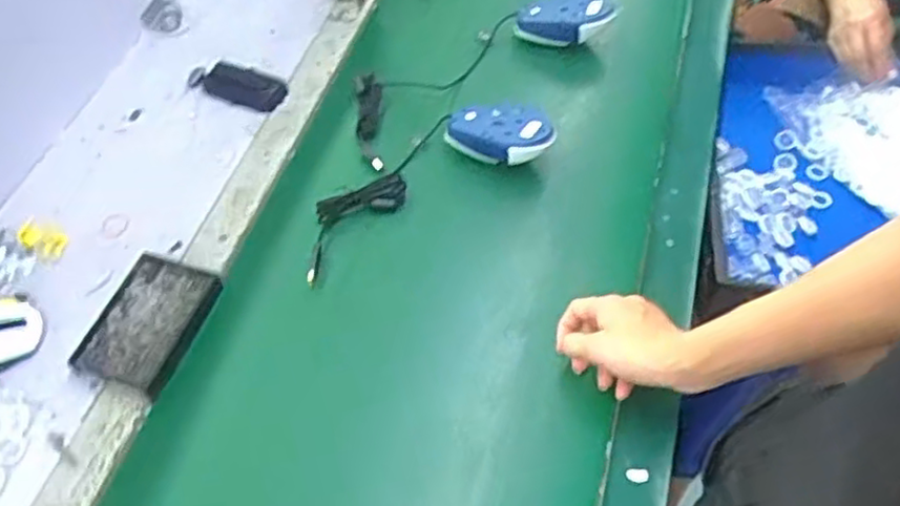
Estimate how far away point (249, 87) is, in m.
0.897
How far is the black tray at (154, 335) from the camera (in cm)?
69.7
